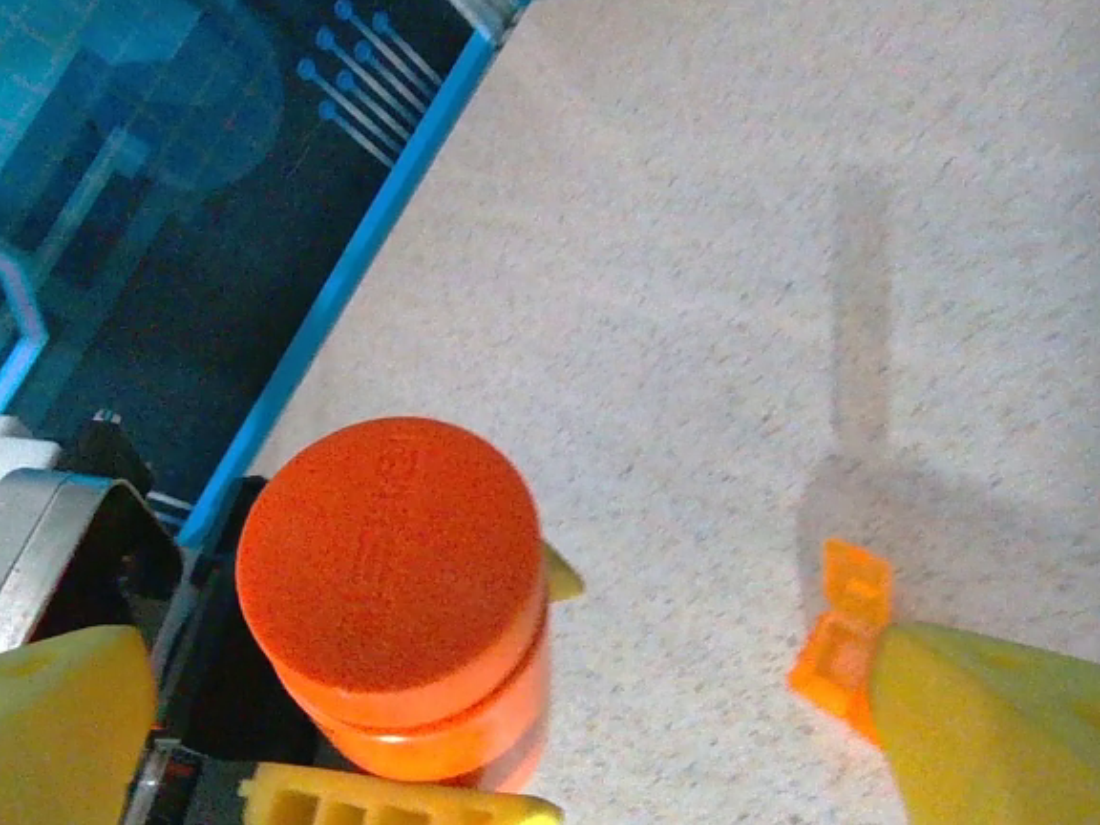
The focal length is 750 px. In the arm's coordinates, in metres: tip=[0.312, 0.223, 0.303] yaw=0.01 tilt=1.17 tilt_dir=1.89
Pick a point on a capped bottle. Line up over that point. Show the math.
Capped bottle: at (396, 589)
Where the gripper would land: (966, 822)
Gap right in the image ≈ -0.024 m
Gap up in the image ≈ 0.016 m
Image right, in the arm's axes = (cos(yaw), sin(yaw)) = (cos(0.01), sin(0.01)) = (1.000, 0.010)
Image up, in the arm's axes = (-sin(yaw), cos(yaw)) = (-0.010, 1.000)
Move = gap right × image right + gap up × image up = -0.024 × (1.000, 0.010) + 0.016 × (-0.010, 1.000) = (-0.024, 0.016) m
New position = tip + move = (0.312, 0.223) + (-0.024, 0.016) = (0.288, 0.239) m
Distance to move = √((-0.024)² + 0.016²) = 0.029 m
Lined up before moving (within 0.02 m)? 0.029 ≥ 0.02, so no
